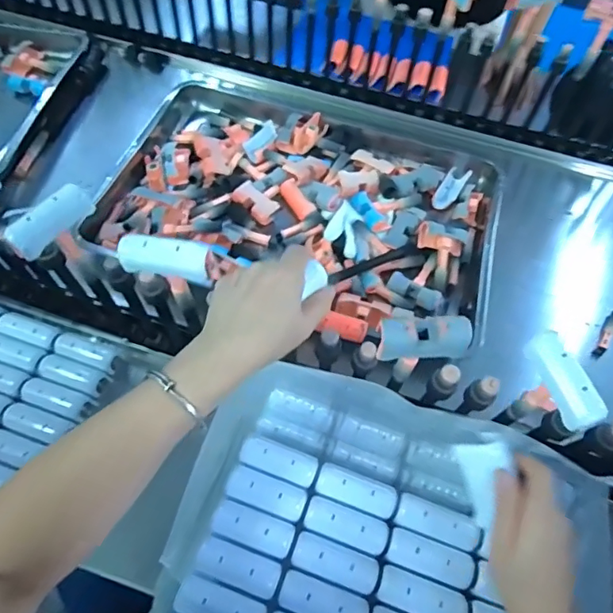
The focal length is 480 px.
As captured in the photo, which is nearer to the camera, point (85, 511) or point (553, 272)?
point (85, 511)

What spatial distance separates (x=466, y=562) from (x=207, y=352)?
0.303 meters

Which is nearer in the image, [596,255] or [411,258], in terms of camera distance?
[411,258]

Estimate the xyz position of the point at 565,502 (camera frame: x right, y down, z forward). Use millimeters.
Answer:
(254, 190, 473)

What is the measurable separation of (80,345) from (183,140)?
1.330 feet

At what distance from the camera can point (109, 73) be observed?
98.2 cm

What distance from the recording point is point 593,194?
3.121 feet

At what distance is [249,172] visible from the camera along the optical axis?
80.4 cm

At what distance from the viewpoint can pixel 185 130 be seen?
853 millimetres

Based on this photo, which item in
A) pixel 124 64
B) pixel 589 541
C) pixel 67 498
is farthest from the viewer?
pixel 124 64

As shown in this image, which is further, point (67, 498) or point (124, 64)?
point (124, 64)

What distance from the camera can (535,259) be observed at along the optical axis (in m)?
1.023

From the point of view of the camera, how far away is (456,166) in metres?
0.828

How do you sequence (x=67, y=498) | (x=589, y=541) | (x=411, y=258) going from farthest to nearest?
(x=411, y=258) > (x=589, y=541) > (x=67, y=498)

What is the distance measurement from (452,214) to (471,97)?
246 mm

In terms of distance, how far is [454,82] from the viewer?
87.6 cm

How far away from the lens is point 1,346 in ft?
1.975

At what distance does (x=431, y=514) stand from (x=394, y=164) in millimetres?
564

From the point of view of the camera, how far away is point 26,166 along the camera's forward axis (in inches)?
31.41

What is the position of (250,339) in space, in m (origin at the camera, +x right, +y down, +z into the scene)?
(-0.039, 0.023, 0.349)

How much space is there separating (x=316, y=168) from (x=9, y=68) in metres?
0.617

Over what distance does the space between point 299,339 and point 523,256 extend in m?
0.813

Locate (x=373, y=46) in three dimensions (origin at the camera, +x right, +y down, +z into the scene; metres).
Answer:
(0.117, -0.452, 0.815)
